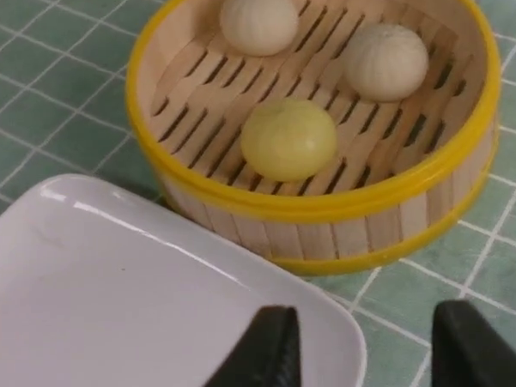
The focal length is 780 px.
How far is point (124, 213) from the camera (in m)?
0.458
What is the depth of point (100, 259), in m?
0.453
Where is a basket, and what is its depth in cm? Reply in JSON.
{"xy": [338, 222], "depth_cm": 40.1}
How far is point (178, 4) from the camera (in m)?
0.505
